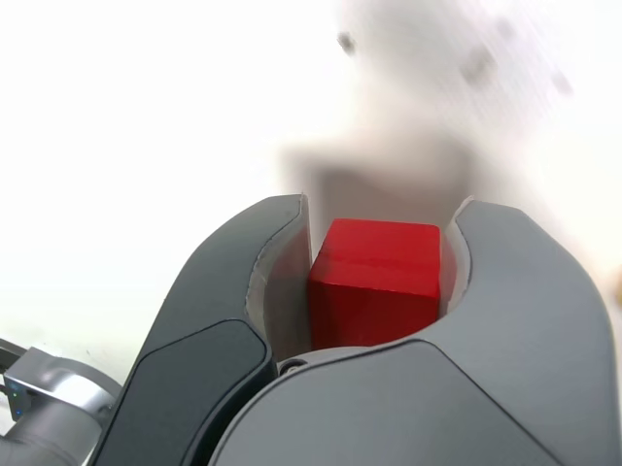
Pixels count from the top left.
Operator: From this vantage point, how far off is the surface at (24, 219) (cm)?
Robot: Roughly 24.3 cm.
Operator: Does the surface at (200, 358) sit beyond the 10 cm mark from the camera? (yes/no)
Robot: No.
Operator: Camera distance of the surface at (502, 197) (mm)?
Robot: Roughly 164 mm.
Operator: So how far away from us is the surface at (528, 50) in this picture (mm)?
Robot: Roughly 133 mm.
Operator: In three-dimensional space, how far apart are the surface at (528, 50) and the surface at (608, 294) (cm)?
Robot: Roughly 12.3 cm.
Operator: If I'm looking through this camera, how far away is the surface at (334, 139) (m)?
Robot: Roughly 0.168 m.
